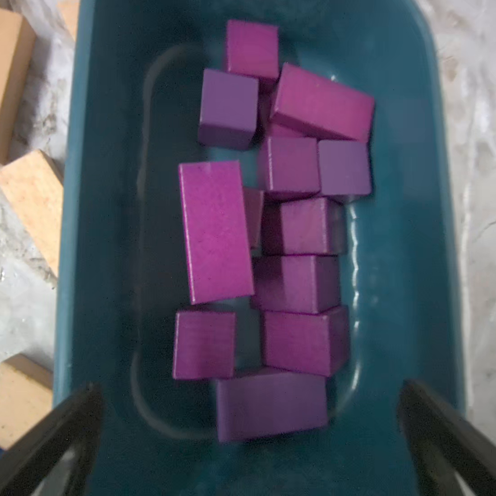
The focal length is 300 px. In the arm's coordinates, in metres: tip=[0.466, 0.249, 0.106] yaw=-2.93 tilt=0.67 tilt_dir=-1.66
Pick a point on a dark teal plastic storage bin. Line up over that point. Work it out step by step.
Dark teal plastic storage bin: pixel (107, 142)
Spot straight below the gripper: (227, 354)
Error right in the image ≈ -0.059 m
Error up in the image ≈ 0.089 m
Image right, in the arm's axes = (cos(yaw), sin(yaw)) = (cos(-2.93), sin(-2.93)) = (-0.978, -0.210)
Image up, in the arm's axes = (-sin(yaw), cos(yaw)) = (0.210, -0.978)
Move = error right × image right + error up × image up = -0.059 × (-0.978, -0.210) + 0.089 × (0.210, -0.978) = (0.076, -0.075) m
New position = tip + move = (0.466, 0.249) + (0.076, -0.075) = (0.542, 0.174) m
Distance to move = √(0.076² + (-0.075)²) = 0.107 m
Lined up already (within 0.02 m)? 0.107 ≥ 0.02, so no
